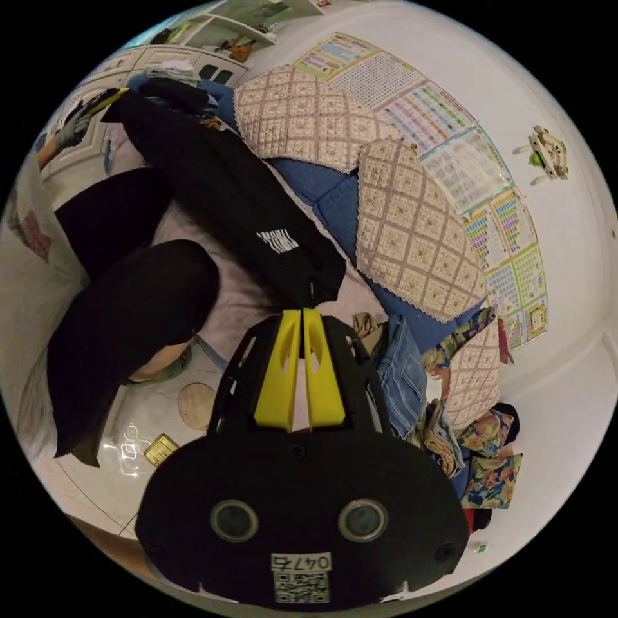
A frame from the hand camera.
1. which of pixel (336,454) and pixel (456,421) does the camera see from farther away
Pixel (456,421).
2. depth from camera for pixel (193,381)
Use cm.
73.9 centimetres.
3. Estimate how far from the lens pixel (349,212) is. Use cm.
81.7 centimetres.
4. Can you tell how far pixel (386,185) is from the camera? Use cm.
74.5 centimetres.
5. If I'm looking through this camera, how far away is pixel (446,395)? Use cm.
101.6 centimetres.
6. Tell me the distance from the viewpoint to pixel (330,179). Use cm.
81.6 centimetres.
7. Give me the direct distance from pixel (456,421) to pixel (386,185). Use cm.
186.3 centimetres.
